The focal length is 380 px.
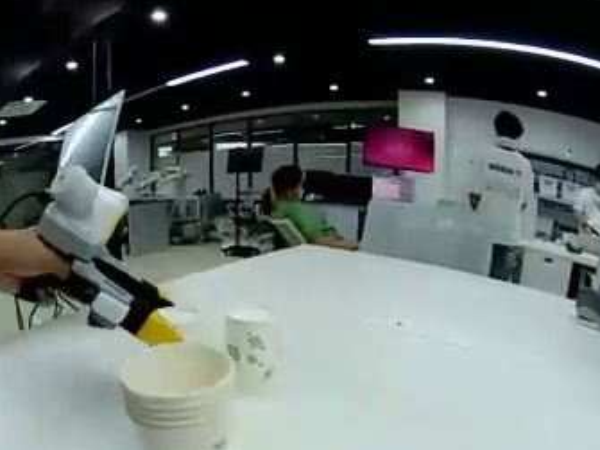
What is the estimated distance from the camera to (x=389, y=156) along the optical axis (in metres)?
3.062

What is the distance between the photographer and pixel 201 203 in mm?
5078

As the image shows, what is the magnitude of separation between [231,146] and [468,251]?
16.132ft

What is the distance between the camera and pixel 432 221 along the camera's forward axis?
1.207 m

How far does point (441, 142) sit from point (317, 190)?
1826 millimetres

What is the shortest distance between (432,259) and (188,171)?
16.338 feet

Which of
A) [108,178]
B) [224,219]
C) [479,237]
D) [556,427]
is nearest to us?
[556,427]

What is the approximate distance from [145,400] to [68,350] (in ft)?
1.174

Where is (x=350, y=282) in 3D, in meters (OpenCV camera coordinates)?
(0.118, 0.131, 0.876)

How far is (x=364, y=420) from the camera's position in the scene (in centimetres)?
33.2

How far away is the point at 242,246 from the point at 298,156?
1.653 metres

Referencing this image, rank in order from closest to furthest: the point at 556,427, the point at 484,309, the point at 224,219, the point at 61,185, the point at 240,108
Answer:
the point at 61,185, the point at 556,427, the point at 484,309, the point at 224,219, the point at 240,108

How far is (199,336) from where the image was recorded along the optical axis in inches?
20.38

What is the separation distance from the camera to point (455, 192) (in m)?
4.784

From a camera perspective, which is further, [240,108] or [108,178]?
[240,108]

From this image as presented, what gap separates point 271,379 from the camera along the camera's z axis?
37.5 cm

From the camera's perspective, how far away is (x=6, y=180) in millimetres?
4463

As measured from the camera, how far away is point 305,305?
2.249ft

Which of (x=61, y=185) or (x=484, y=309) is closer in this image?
(x=61, y=185)

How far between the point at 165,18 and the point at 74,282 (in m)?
3.863

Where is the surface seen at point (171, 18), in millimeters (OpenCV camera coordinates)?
(-1179, -2230, 3355)

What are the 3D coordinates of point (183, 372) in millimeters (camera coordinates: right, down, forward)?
(-83, 103, 246)

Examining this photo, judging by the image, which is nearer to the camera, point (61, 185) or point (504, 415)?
point (61, 185)
